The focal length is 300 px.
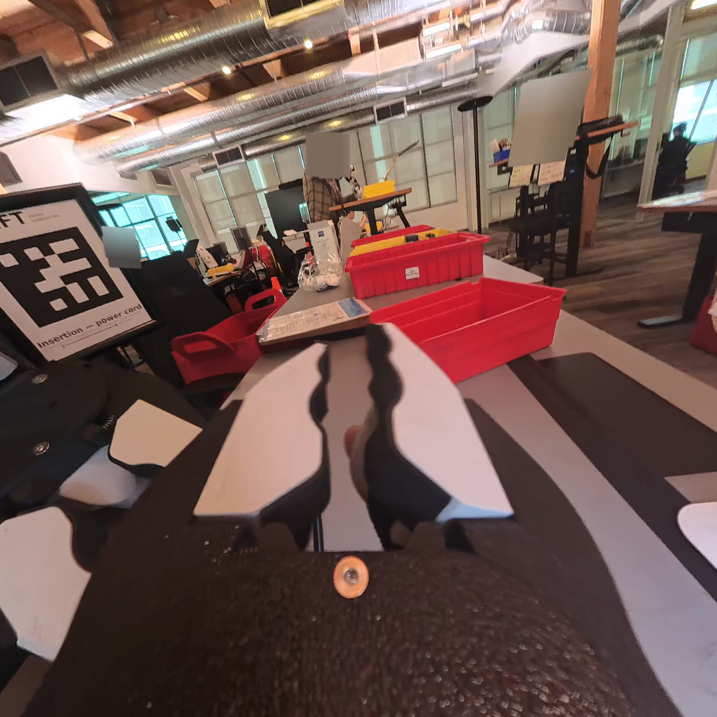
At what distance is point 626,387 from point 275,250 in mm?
4197

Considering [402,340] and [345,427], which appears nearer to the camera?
[402,340]

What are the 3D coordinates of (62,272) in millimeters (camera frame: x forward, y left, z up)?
(594, 584, 169)

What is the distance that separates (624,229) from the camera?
4.317m

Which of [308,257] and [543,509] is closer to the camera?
[543,509]

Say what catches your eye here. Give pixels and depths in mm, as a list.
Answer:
- empty red bin (485, 329): 476 mm

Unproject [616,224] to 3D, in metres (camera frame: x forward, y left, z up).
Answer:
(4.716, -4.042, 2.105)

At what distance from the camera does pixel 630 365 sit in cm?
45.7

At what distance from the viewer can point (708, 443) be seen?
1.037ft

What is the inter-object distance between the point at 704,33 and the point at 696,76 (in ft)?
1.345

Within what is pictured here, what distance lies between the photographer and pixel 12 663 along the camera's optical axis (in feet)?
0.880

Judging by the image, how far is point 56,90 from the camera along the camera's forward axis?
2.797m

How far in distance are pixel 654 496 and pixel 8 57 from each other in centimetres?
579.2

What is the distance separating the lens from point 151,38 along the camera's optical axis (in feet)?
8.796

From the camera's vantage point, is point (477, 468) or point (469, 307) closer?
point (477, 468)

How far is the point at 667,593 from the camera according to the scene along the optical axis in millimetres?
218

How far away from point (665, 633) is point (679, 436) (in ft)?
0.726

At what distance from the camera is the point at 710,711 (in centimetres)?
16.9
